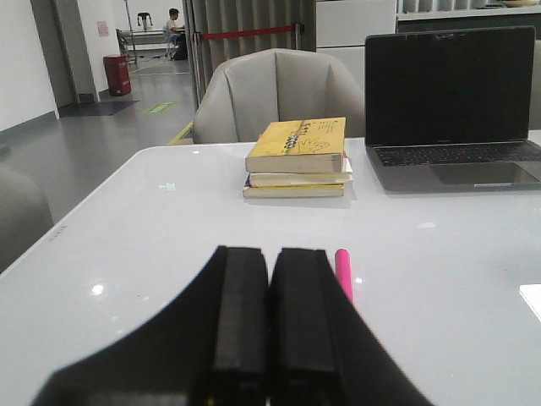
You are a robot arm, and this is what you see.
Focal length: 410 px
Q1. Would you say the spot at [434, 56] or the spot at [281, 245] is farther from the camera?
A1. The spot at [434, 56].

Q2. depth of the spot at [95, 211]
In cm, please.
A2. 62.8 centimeters.

Q3. How far from the camera would you say the spot at [251, 156] is, in cm?
A3. 62.9 centimeters.

